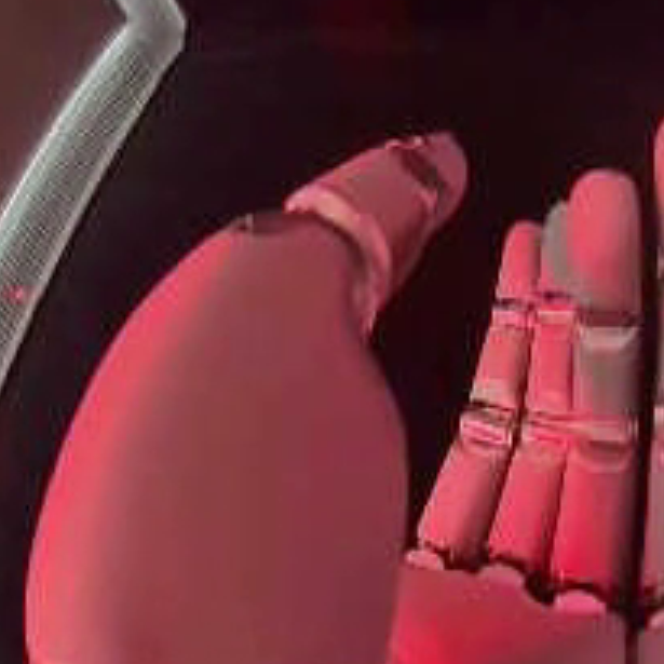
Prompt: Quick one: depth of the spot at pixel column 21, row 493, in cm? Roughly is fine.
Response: 101

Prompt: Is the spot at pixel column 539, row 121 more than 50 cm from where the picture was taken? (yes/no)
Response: Yes

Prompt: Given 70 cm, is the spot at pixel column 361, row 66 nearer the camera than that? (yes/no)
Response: No

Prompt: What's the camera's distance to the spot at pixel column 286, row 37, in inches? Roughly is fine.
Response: 45

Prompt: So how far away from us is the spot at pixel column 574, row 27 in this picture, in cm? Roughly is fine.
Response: 72

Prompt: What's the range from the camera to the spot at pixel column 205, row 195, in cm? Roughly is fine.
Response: 105

